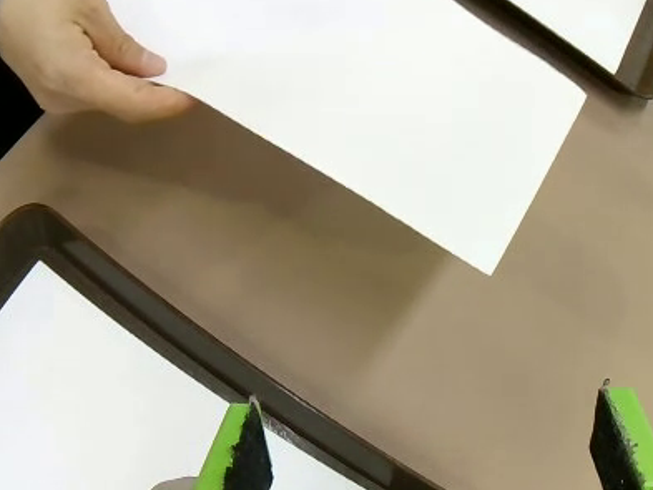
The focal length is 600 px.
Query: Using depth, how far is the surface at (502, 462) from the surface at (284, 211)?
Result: 10.0 inches
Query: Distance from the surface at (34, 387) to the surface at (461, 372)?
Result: 12.3 inches
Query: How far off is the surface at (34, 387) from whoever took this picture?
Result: 14.9 inches
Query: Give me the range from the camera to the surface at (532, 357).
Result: 17.9 inches
